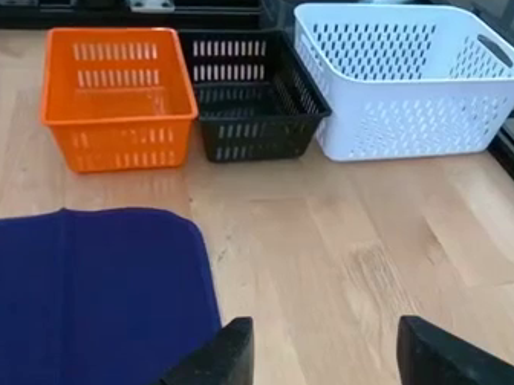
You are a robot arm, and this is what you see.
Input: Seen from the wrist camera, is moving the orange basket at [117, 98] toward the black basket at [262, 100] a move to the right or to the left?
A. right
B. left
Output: A.
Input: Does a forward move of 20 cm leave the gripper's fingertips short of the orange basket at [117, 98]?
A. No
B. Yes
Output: B.
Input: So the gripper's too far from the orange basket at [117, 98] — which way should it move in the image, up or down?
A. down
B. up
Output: B.
